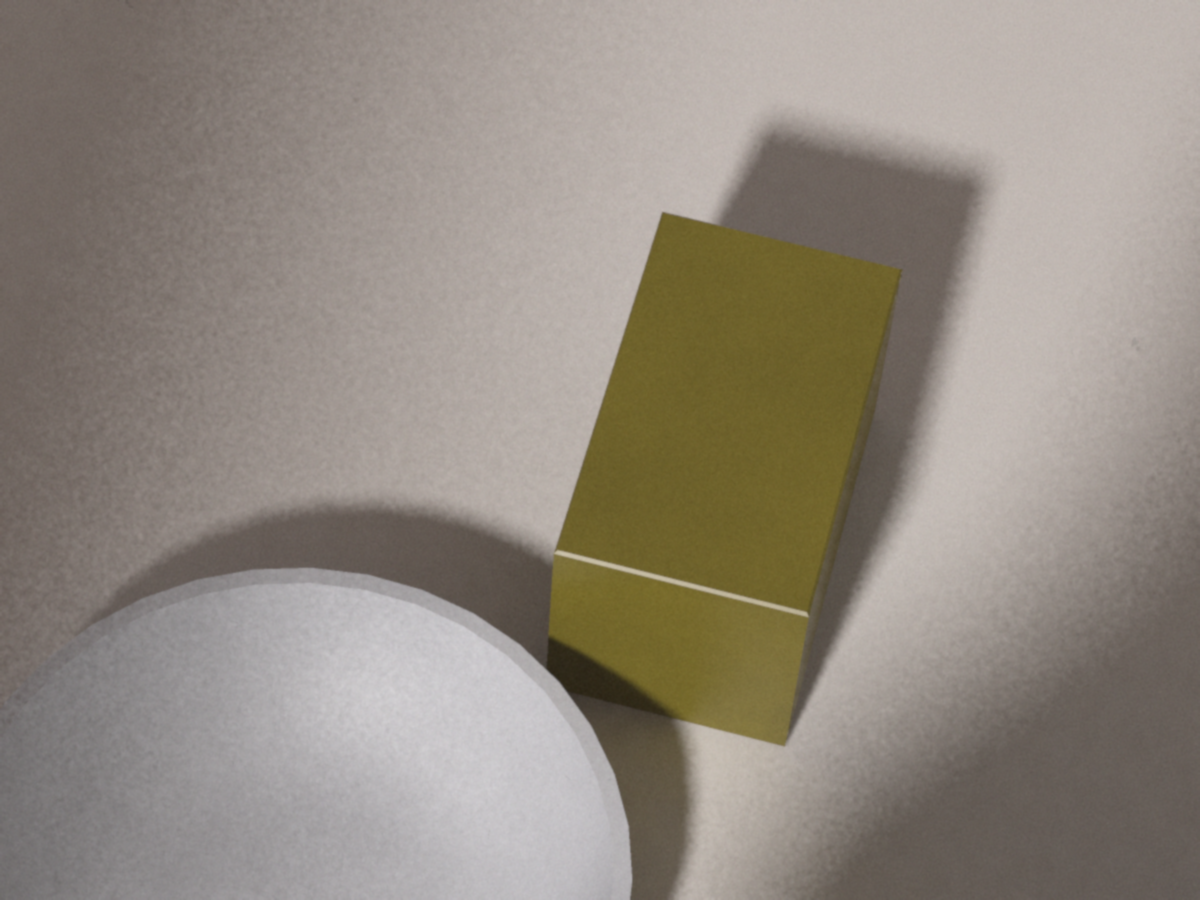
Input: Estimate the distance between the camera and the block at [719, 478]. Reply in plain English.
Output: Approximately 61.5 cm.
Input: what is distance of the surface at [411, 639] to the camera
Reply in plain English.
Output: Approximately 62.7 cm.
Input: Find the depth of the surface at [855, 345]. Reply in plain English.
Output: The surface at [855, 345] sits about 63.1 cm away.
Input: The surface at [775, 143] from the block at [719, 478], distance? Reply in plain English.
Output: Estimated: 11.6 cm.
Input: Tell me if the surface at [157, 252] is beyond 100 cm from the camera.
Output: No.
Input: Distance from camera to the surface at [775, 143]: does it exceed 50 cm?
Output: Yes.
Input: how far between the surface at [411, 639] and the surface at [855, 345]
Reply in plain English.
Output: Straight line: 9.1 cm.
